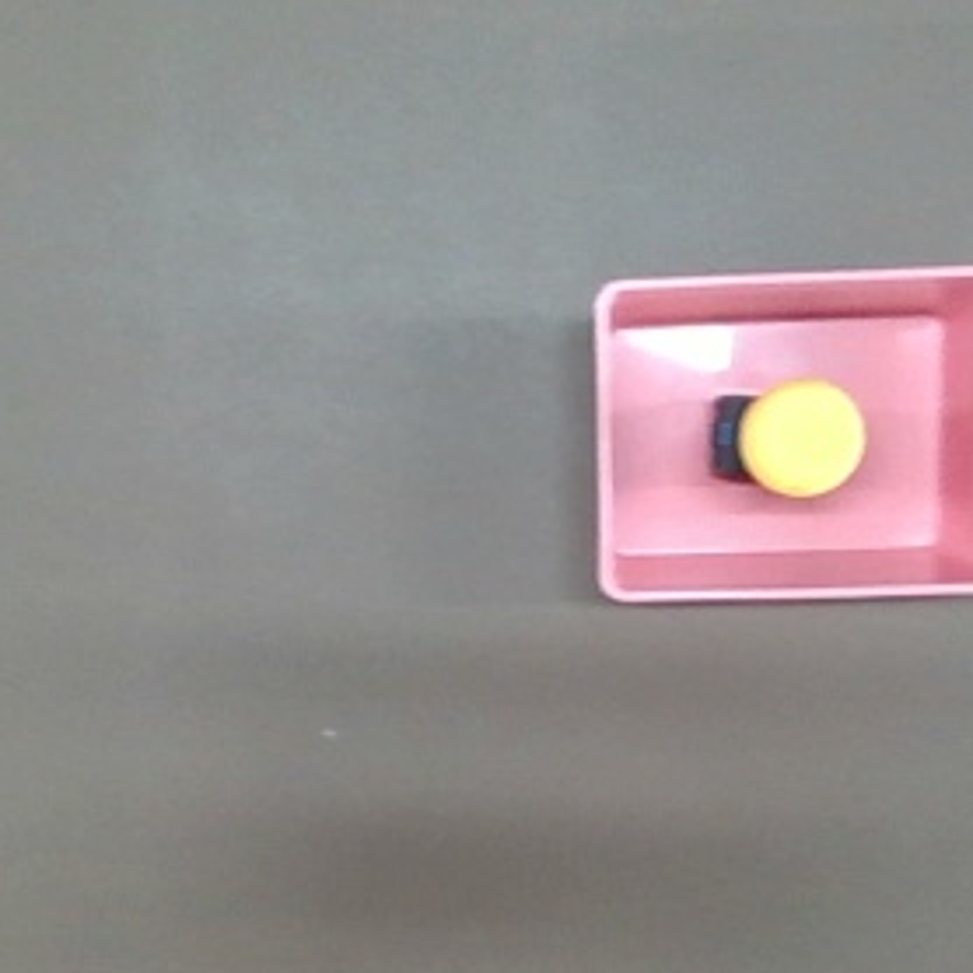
Was the camera aimed too far left to have the yellow button at (799, 435) centred? Yes.
Suppose the yellow button at (799, 435) and a cup placed at the exact middle of the image trade positions. Which way does the yellow button at (799, 435) travel, left or right? Left.
